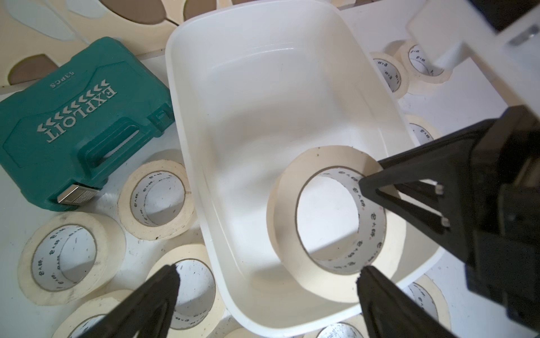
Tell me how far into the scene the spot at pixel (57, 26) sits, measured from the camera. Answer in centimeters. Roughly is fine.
33 cm
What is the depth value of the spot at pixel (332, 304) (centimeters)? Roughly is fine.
23 cm
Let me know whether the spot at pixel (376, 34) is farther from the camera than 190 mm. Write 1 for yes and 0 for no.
1
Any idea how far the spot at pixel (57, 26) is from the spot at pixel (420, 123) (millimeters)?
705 mm
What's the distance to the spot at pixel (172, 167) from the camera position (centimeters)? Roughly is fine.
30 cm
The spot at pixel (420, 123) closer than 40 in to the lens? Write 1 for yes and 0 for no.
1
